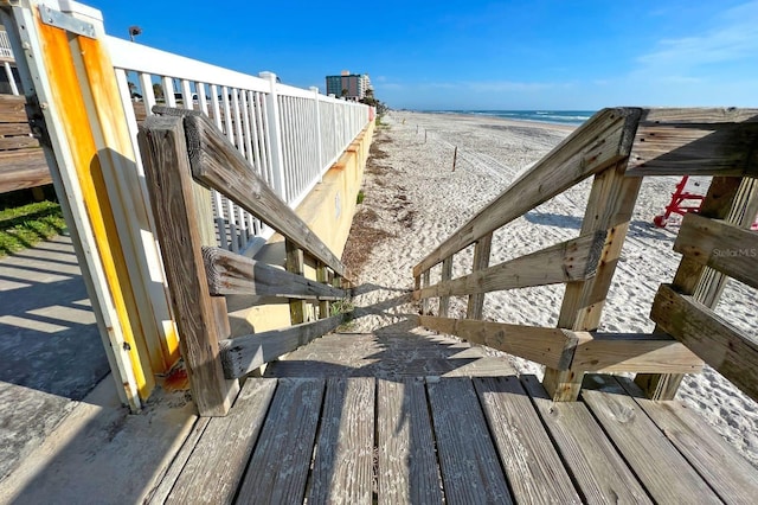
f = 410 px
Measured along its longest side, the weathered wooden plank seen at x=184, y=261 is about 4 ft.
The distance from the camera to the weathered wooden plank seen at x=184, y=261 is 5 ft.
